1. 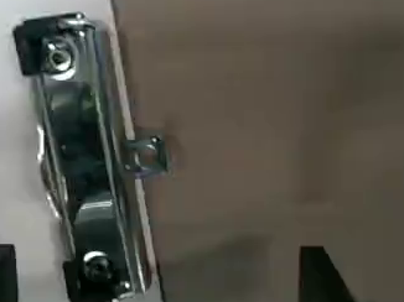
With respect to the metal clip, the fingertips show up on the right side of the frame.
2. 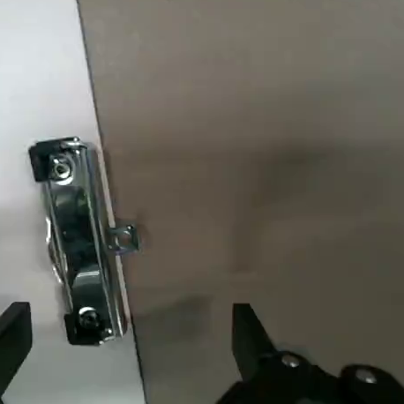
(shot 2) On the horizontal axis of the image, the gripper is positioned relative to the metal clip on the right.
